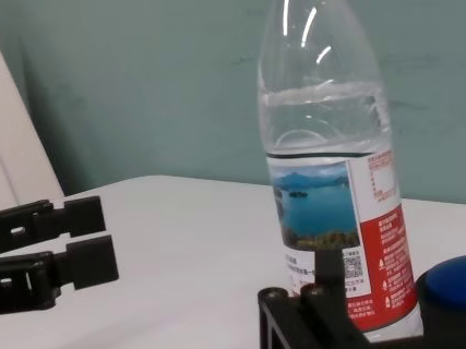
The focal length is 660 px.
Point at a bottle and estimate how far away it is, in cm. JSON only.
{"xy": [323, 105], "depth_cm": 29.8}
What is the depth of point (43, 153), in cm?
116.4
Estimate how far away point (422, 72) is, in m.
0.620
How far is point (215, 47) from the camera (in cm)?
83.5
